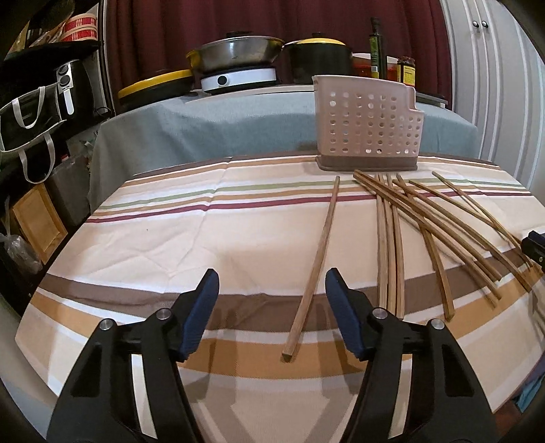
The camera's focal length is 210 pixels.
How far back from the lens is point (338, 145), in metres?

0.288 m

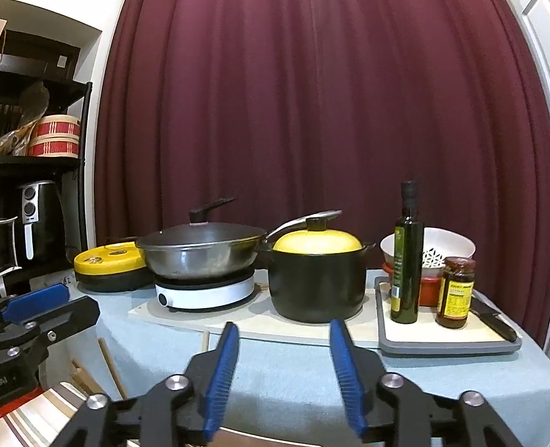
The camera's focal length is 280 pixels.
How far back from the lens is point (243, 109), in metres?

0.935 m

